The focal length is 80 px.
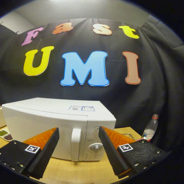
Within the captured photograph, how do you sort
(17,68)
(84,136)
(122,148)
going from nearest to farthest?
(122,148)
(84,136)
(17,68)

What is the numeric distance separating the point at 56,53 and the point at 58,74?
0.712 feet

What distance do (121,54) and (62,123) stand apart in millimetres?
650

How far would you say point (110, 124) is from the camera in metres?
0.177

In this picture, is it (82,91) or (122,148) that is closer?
(122,148)

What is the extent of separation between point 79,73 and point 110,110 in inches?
14.57

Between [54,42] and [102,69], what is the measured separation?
51.9 cm

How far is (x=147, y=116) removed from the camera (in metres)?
0.528

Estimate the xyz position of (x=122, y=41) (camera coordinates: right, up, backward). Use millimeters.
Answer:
(291, 498, -572)

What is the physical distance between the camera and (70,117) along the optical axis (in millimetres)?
174

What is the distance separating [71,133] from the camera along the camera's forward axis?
0.173 m

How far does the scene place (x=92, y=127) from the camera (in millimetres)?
175

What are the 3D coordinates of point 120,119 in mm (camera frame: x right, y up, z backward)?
(212, -225, -555)

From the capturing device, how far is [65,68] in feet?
1.903

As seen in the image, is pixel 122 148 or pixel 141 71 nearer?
pixel 122 148

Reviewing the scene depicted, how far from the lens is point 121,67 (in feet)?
1.861

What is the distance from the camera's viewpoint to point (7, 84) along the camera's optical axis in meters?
0.507
